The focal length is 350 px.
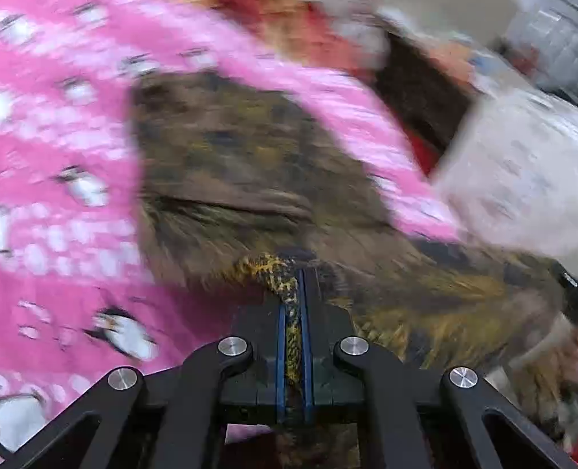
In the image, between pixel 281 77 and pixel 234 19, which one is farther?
pixel 234 19

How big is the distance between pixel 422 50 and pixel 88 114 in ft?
5.225

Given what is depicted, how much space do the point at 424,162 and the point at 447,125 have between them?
45.2cm

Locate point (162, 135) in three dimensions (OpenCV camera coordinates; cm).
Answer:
(-14.0, -10.7, 36.1)

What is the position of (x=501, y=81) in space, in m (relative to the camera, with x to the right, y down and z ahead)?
(1.438, -0.984, 1.892)

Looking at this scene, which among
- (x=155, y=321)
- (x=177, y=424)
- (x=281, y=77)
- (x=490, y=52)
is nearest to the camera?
(x=177, y=424)

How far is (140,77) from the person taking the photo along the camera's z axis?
40.4 centimetres

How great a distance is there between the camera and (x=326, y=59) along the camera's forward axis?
3.683 ft

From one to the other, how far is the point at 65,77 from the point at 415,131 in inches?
56.51

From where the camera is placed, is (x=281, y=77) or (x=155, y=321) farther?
(x=281, y=77)

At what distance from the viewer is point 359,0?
1228 mm

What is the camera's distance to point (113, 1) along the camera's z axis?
37.8 cm

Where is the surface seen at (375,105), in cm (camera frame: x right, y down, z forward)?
(24.7, -36.3, 93.2)

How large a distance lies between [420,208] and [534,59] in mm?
2387

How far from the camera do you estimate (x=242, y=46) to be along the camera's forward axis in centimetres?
62.3

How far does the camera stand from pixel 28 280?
0.644 feet

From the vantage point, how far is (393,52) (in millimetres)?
1518

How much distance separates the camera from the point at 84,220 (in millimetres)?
259

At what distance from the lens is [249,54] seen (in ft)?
2.058

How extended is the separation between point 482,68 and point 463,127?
62.1 centimetres

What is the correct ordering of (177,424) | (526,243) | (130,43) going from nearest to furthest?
(177,424) < (130,43) < (526,243)

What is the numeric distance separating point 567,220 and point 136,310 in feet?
3.144

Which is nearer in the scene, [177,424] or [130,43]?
[177,424]
